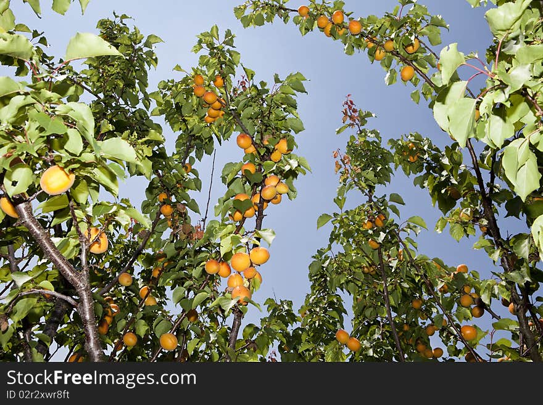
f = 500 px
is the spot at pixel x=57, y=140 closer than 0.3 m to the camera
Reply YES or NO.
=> NO
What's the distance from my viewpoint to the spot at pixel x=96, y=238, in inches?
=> roughly 31.9 in
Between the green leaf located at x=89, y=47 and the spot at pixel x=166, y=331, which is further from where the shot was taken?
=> the spot at pixel x=166, y=331
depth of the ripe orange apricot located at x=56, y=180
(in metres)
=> roughly 0.672 m
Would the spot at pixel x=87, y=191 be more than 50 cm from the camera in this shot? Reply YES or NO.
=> YES
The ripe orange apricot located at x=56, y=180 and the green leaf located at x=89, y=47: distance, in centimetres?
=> roughly 18.8 cm
